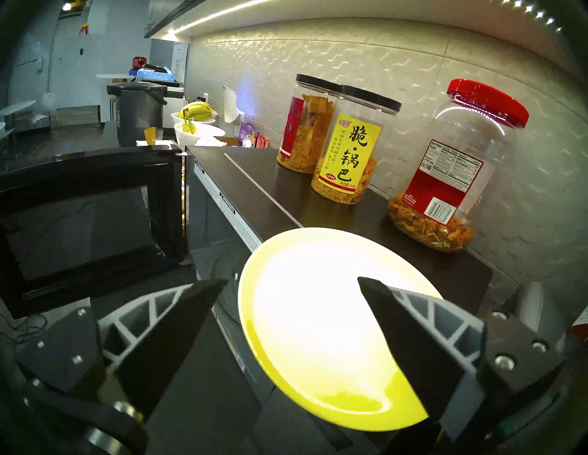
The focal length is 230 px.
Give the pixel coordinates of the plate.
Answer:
(305, 317)

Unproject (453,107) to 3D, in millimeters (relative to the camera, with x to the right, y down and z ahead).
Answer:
(215, -152, 260)

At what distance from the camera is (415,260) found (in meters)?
0.284

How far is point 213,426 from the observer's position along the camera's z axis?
296 mm

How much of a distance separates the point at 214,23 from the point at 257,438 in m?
1.369

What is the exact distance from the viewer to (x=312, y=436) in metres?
0.158

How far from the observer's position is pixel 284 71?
0.704 m

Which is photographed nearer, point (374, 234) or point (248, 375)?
point (374, 234)

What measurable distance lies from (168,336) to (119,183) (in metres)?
0.403

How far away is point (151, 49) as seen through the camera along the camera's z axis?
327.6cm

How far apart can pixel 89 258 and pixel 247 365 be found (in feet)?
1.222

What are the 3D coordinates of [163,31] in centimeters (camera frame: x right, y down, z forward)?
(-72.2, -108.1, 102.9)

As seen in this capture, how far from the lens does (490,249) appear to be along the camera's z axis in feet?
1.133

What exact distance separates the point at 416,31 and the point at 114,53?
4.917 m

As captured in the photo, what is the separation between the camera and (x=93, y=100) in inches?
129.09

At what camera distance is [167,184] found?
0.423m

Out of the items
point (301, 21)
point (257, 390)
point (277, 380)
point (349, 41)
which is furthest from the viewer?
point (301, 21)

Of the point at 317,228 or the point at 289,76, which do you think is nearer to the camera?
the point at 317,228
